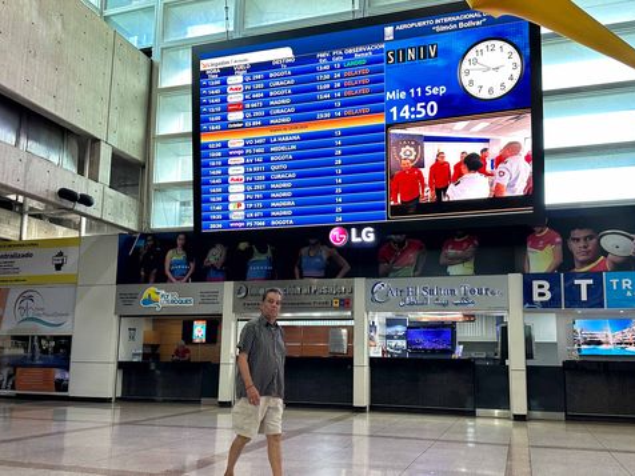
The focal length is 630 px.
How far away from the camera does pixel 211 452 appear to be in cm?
635

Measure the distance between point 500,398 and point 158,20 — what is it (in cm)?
1139

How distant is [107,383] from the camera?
1283cm

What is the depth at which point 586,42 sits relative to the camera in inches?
80.6

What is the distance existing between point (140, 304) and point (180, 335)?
2.86 m

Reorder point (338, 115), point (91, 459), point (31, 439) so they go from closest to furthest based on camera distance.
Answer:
point (91, 459), point (31, 439), point (338, 115)

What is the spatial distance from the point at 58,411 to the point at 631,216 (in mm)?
10170

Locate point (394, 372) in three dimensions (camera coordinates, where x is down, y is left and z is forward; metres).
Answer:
(2.45, -1.39, 11.35)

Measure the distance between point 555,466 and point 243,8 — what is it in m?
12.0

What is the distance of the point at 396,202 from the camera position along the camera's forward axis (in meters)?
9.44

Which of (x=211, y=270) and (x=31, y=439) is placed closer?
(x=31, y=439)

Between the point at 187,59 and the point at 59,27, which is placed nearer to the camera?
the point at 59,27

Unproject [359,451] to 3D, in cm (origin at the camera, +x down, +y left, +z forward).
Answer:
(224, -44, 657)

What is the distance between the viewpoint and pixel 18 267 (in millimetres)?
13748

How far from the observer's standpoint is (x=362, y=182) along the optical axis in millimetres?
9672

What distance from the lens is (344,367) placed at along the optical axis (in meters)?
11.7

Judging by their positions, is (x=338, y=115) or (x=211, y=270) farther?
(x=211, y=270)

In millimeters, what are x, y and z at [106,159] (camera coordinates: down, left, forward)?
(-1617, 4342, 13014)

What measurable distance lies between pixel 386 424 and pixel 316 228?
3144 mm

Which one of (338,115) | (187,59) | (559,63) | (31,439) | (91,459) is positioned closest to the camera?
(91,459)

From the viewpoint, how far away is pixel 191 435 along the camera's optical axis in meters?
7.73

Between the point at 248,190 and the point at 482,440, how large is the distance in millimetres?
5339

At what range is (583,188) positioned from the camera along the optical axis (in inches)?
456
